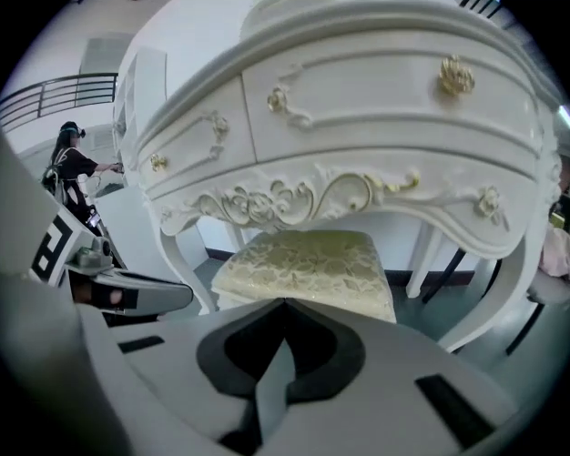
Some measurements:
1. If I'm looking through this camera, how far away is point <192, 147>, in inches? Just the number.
7
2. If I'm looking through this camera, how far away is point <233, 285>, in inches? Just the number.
10
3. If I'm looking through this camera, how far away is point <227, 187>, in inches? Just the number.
7
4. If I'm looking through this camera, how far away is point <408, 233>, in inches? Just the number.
19
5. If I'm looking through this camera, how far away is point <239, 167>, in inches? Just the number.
7
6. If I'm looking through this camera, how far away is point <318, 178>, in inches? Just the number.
5
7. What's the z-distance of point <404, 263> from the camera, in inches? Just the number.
22
